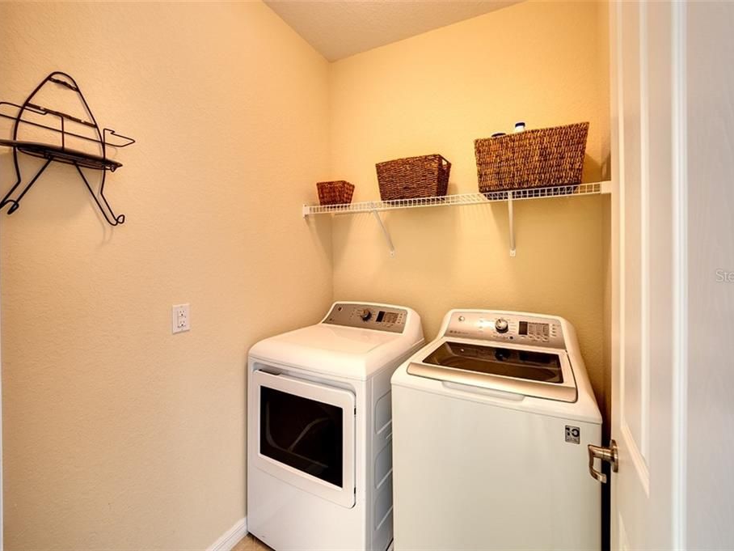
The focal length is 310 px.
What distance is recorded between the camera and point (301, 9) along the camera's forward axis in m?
1.76

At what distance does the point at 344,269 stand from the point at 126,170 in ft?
4.46

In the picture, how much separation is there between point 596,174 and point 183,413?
7.39ft

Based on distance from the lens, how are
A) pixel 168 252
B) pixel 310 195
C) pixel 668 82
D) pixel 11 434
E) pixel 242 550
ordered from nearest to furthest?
1. pixel 668 82
2. pixel 11 434
3. pixel 168 252
4. pixel 242 550
5. pixel 310 195

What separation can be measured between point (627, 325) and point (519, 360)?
0.75m

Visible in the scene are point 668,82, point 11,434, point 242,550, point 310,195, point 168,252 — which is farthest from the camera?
point 310,195

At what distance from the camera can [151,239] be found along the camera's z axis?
123 centimetres

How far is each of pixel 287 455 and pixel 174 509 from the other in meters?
0.48

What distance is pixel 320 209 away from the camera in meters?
1.98

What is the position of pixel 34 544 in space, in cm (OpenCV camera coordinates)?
(-102, 82, 96)

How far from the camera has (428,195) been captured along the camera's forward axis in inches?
65.3

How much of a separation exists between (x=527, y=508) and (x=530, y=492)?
0.06 metres

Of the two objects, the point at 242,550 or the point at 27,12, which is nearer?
the point at 27,12

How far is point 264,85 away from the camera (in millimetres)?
1732

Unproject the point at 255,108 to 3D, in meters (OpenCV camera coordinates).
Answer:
(-0.60, -0.90, 1.67)

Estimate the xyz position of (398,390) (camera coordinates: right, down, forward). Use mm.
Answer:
(128, 466, 1249)

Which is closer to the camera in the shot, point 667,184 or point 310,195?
point 667,184

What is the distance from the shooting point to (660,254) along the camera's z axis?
45 centimetres

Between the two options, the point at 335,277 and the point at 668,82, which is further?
the point at 335,277

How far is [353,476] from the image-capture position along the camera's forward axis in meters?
1.31

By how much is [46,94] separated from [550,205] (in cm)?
209

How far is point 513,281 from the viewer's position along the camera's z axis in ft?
5.67

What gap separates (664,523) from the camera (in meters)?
0.43
